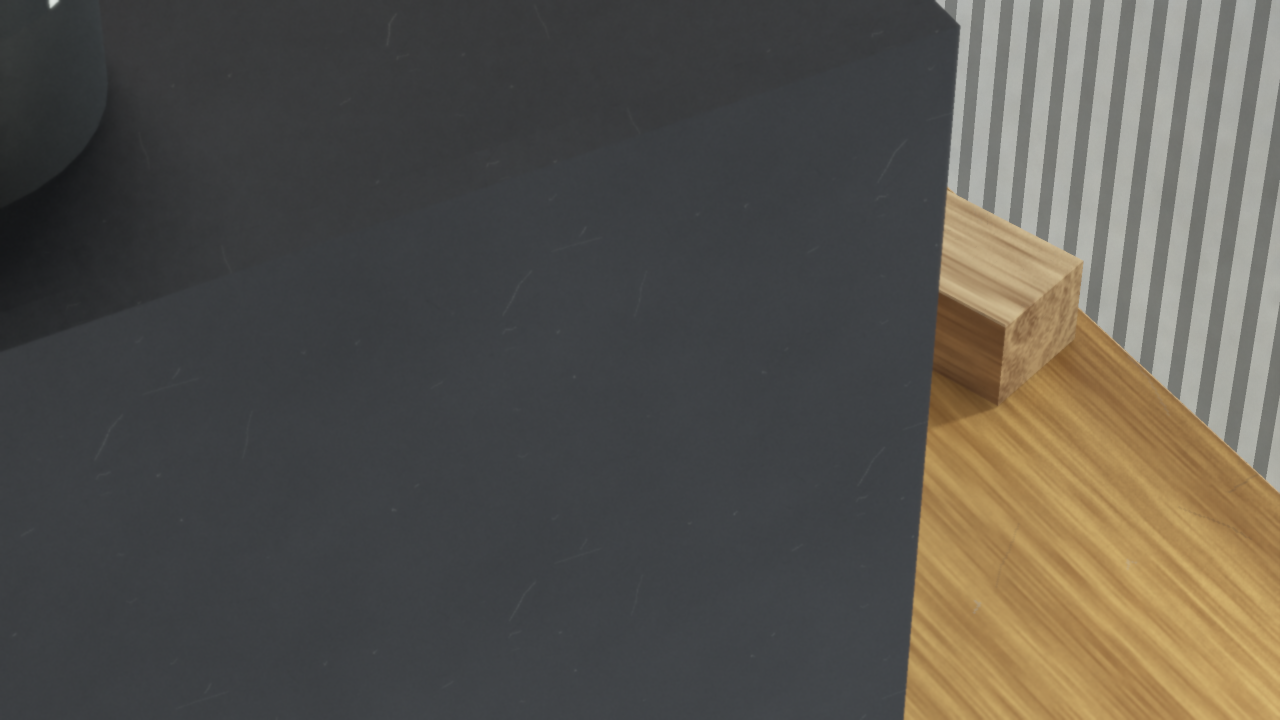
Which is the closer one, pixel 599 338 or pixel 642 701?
pixel 599 338

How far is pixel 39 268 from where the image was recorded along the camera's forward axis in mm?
753

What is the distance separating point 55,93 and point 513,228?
98 mm

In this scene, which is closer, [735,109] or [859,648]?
[735,109]

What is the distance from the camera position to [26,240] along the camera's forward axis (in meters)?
0.759

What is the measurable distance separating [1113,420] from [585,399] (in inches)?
15.70

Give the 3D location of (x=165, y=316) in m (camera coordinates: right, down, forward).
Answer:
(-0.094, -0.009, 0.750)

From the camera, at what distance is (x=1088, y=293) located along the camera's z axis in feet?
6.225

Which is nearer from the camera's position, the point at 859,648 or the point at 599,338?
the point at 599,338

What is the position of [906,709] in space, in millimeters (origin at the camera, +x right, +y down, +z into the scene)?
(78, 102, 1100)

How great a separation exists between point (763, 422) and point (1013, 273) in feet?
1.127

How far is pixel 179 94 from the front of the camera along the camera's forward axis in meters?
0.795

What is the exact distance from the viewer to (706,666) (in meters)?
0.907

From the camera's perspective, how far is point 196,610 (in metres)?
0.806

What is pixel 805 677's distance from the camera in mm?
930

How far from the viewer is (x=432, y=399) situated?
803 millimetres

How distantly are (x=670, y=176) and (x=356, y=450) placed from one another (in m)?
0.088

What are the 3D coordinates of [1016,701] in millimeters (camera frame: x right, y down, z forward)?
(110, 100, 1102)

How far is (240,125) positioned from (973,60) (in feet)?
3.795

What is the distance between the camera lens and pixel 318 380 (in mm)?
782

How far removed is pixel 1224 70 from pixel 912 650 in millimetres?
671
